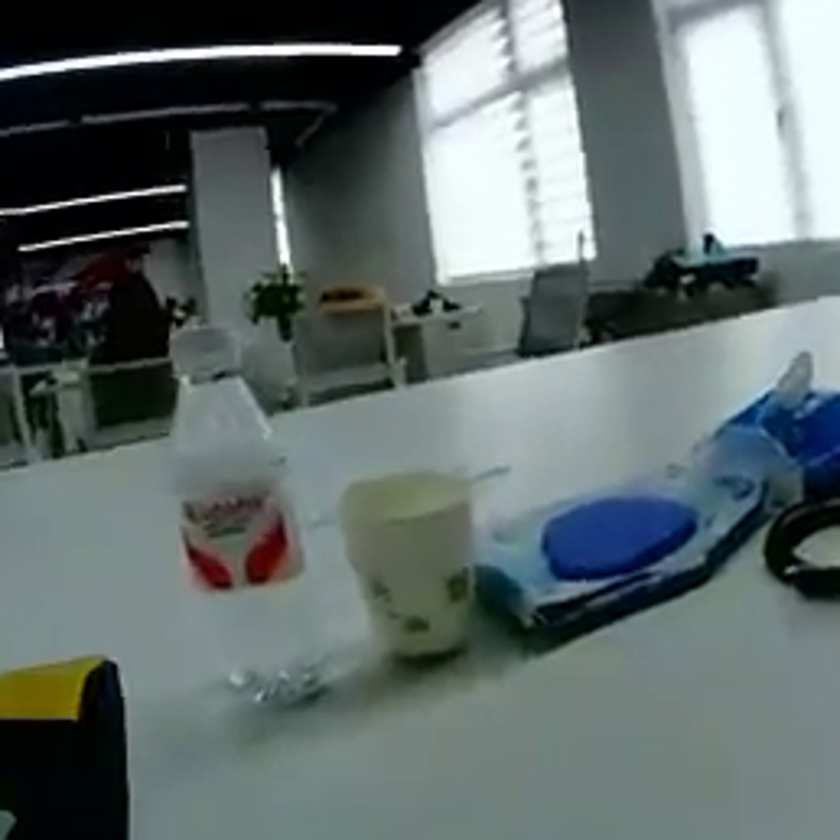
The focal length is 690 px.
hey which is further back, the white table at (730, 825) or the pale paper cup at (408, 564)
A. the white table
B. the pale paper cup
B. the pale paper cup
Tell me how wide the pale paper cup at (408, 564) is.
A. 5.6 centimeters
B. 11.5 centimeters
A. 5.6 centimeters
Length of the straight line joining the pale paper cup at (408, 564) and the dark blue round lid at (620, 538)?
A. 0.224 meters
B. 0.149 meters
B. 0.149 meters
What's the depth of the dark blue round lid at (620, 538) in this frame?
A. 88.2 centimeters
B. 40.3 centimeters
B. 40.3 centimeters
